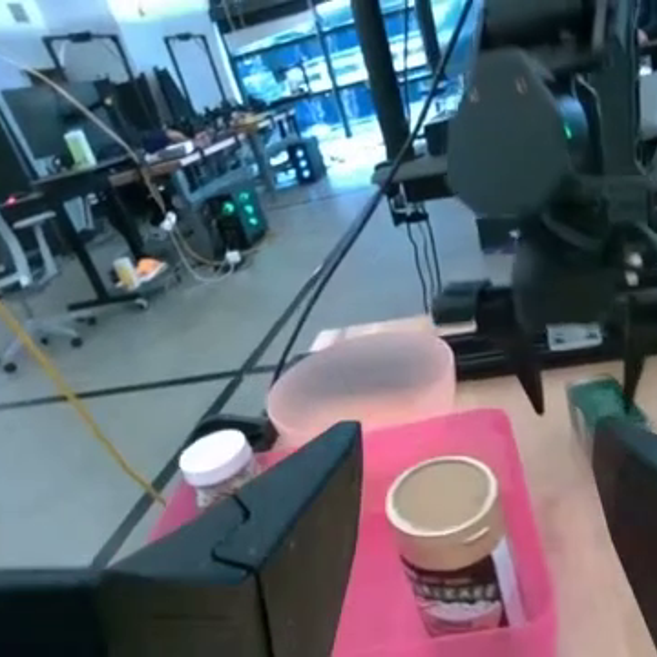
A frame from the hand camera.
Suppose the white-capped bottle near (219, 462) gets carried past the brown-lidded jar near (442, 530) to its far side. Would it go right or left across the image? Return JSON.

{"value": "right"}

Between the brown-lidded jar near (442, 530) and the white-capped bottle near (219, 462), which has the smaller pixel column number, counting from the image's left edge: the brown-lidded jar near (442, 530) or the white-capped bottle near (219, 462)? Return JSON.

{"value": "the white-capped bottle"}

